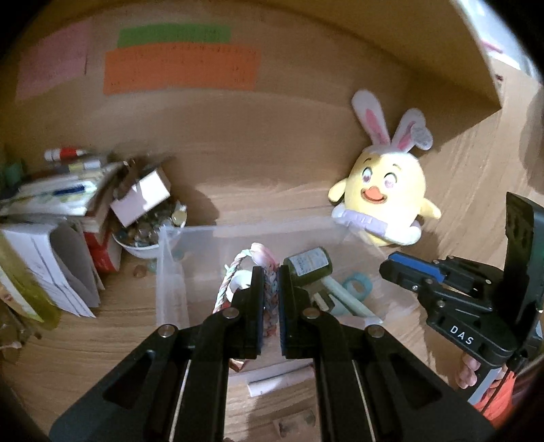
the surface at (437, 197) to the surface at (329, 210) dist: 23.4 centimetres
the surface at (156, 364) or the surface at (437, 197) in front: the surface at (156, 364)
nearer to lens (the surface at (329, 210) / the surface at (112, 238)): the surface at (112, 238)
the surface at (275, 306) observed depth: 12.0 centimetres
3D distance between the surface at (388, 177) and the surface at (112, 238): 40.6 centimetres
